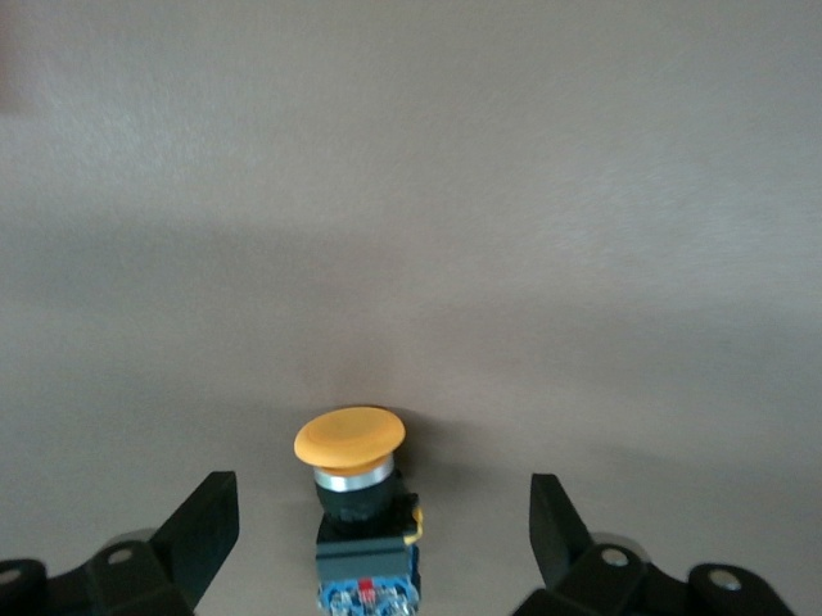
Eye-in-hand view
distance, fingertips to the button at (358, 515): 0.01 metres.
